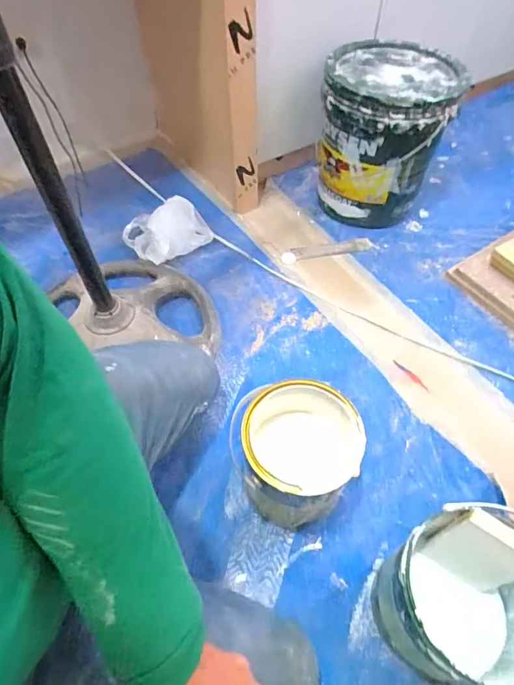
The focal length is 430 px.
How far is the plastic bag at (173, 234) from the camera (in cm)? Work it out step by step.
Edge pixels: (132, 250), (198, 212)
Physical size ~ 18.5 cm
Apparent size = sqrt((198 - 132)**2 + (250 - 212)**2) = 76 px
Depth = focal length * physical size / apparent size = 430 * 18.5 / 76 = 104.7 cm
